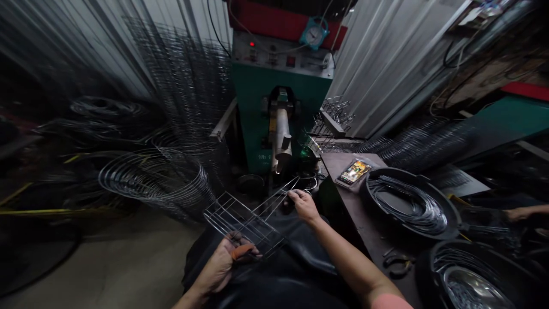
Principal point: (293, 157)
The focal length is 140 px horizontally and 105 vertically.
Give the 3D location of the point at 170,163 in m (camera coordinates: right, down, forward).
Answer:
(-0.548, 0.038, 0.606)

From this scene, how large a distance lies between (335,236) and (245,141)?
2.256ft

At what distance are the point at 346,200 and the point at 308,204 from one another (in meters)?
0.356

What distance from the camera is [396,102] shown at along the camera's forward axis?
51.15 inches

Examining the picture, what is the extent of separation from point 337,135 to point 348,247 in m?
0.397

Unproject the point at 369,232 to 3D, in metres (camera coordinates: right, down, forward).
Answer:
(0.300, 0.394, 0.536)

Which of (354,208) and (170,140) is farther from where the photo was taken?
(170,140)

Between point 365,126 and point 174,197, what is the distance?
1780mm

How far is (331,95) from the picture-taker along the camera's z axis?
1148 millimetres

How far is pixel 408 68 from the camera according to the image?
1.010m

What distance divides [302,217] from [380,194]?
518 millimetres

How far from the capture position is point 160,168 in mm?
617

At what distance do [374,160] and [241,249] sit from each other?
901 millimetres

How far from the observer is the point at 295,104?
21.11 inches

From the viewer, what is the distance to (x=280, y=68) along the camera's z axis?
458mm

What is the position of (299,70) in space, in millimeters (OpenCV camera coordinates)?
(22, -395, 470)

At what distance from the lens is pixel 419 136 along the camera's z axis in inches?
48.52

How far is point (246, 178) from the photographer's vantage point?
1042 mm

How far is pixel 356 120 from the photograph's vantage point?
1503 mm
